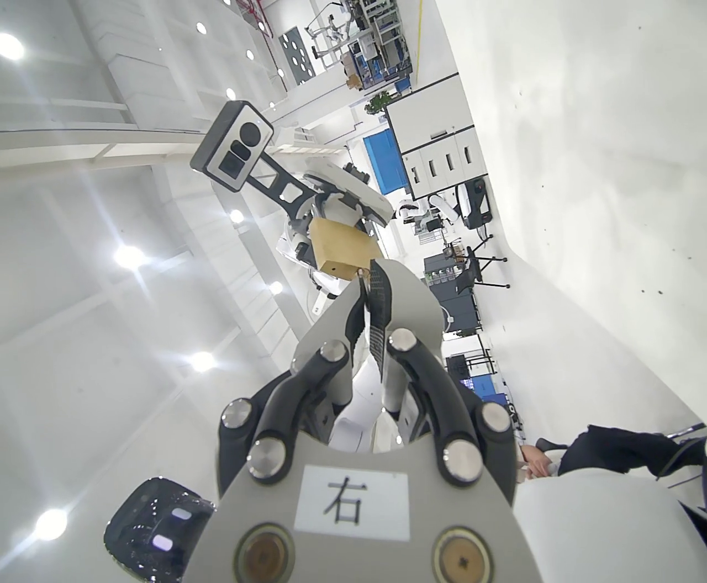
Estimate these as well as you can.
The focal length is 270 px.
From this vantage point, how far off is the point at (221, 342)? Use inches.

about 151.4 in

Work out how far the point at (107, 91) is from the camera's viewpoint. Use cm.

about 273.9 cm

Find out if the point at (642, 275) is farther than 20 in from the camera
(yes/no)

no

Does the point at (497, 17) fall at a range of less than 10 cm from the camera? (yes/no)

no

